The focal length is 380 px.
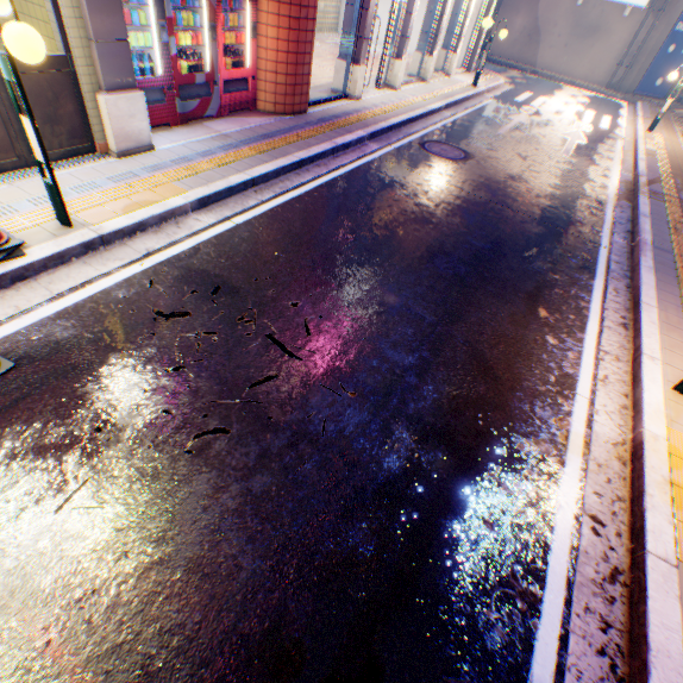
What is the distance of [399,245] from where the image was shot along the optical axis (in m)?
6.09

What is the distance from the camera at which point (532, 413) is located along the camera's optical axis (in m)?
4.02

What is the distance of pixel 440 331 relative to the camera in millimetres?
4734

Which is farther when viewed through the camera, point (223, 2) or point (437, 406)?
point (223, 2)

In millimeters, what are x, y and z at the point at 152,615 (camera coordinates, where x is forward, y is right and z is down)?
(2304, -1157, 1684)

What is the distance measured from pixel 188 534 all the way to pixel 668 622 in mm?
3365

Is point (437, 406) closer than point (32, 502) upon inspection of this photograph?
No

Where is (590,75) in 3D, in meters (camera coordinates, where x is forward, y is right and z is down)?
(24.24, 15.65, -16.67)

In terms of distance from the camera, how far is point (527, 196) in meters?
8.67

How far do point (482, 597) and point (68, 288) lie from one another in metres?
4.87

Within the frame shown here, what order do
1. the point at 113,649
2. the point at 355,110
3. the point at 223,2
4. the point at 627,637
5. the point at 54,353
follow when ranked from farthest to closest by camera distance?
the point at 355,110 > the point at 223,2 > the point at 54,353 > the point at 627,637 > the point at 113,649

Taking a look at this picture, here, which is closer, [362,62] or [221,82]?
[221,82]

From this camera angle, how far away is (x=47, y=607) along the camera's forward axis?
2.25 metres

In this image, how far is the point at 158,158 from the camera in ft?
20.8

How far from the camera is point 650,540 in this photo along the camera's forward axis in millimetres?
2983

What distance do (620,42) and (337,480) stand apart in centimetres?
3185

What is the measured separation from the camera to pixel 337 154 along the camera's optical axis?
843 centimetres

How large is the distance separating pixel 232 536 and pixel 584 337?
499 cm

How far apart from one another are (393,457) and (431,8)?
55.2ft

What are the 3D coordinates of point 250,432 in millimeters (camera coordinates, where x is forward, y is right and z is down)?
(3302, -793, 795)

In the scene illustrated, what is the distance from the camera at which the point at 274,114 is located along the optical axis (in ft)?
29.6

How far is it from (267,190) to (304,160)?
4.48 ft

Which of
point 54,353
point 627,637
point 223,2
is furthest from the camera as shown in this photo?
point 223,2
